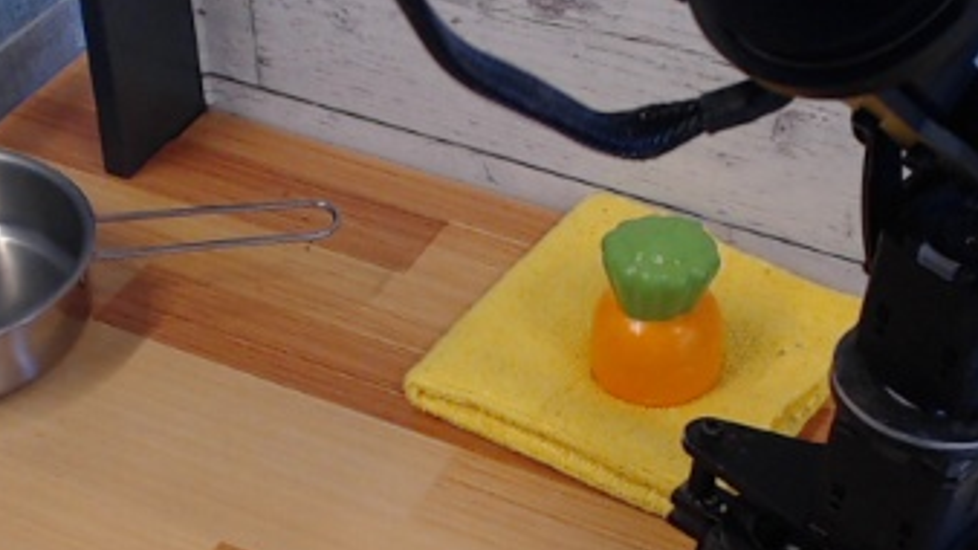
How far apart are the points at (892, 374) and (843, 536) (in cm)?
4.5
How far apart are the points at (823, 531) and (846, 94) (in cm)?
15.2
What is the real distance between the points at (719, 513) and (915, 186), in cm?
9.8
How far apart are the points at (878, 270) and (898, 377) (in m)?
0.022
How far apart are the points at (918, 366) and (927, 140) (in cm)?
7.4
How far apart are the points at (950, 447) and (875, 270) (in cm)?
3.6
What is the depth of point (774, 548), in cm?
40.0
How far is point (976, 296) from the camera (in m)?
0.317
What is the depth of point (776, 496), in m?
0.386
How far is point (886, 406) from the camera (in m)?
0.341
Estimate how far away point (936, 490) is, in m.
0.349
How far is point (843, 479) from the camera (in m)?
0.364
